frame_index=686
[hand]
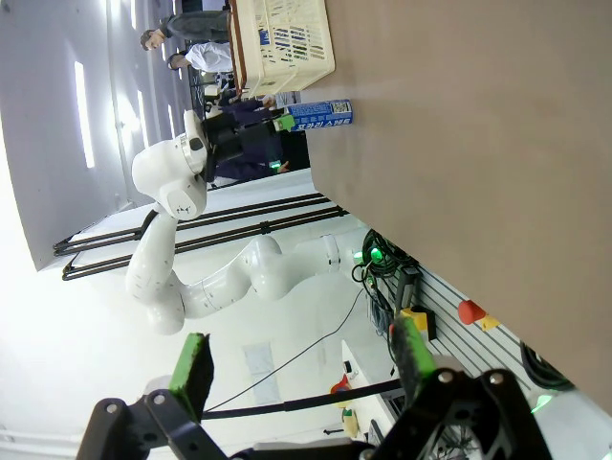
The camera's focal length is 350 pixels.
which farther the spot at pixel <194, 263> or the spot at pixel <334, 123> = The spot at pixel <194, 263>.
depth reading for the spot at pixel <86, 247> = 158 cm.
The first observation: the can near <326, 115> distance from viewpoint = 66 cm.
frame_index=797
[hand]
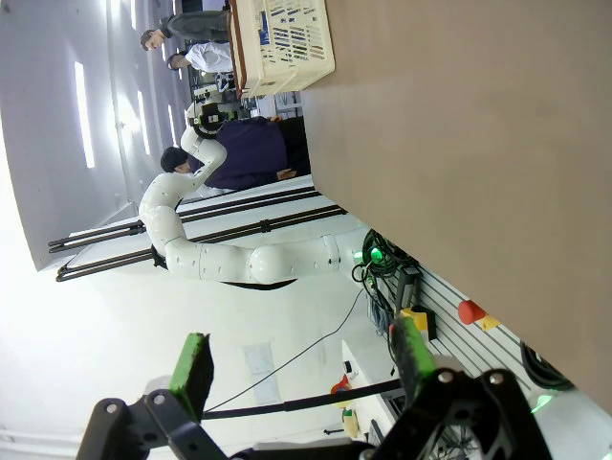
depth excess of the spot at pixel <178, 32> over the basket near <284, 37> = 157 cm.
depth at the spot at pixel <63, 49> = 217 cm.
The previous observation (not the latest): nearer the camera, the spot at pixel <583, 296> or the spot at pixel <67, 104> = The spot at pixel <583, 296>.
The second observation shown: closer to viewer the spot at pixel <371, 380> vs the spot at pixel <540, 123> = The spot at pixel <540, 123>.
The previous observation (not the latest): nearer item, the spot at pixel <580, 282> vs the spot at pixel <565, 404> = The spot at pixel <580, 282>.
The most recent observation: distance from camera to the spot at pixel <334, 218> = 172 cm.
